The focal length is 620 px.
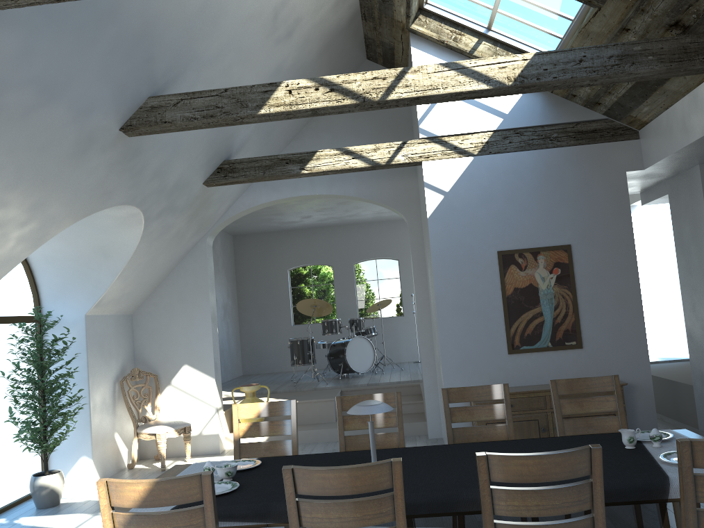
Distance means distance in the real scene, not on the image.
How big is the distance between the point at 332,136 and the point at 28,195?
4.19m

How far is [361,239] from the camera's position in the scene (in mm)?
12886

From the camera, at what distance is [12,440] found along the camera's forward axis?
6.08m

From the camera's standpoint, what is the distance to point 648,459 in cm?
301

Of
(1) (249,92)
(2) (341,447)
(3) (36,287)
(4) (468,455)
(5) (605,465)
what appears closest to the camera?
(5) (605,465)

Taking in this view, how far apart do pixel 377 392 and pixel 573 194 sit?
431 centimetres

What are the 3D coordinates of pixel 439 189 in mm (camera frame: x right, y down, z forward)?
(909, -773, 6377)

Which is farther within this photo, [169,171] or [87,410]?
[87,410]

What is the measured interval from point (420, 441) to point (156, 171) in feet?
14.1

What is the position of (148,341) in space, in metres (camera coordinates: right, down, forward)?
(-2.57, 0.98, 7.79)

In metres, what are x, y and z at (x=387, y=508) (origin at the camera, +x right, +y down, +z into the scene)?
(0.13, 0.94, 2.36)

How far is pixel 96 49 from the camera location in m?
3.81

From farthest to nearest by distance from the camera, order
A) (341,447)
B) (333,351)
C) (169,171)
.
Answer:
1. (333,351)
2. (169,171)
3. (341,447)

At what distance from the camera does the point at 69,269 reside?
6.59m

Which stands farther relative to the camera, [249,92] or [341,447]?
[249,92]

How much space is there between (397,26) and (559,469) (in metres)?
5.38

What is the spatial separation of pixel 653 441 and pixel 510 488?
1349mm

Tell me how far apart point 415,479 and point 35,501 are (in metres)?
4.46

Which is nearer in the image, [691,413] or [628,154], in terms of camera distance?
[628,154]

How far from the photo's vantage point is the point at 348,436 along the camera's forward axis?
14.1 ft

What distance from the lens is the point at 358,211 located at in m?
11.4

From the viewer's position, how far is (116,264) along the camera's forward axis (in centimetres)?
655

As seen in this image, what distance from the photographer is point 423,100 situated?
4554 mm
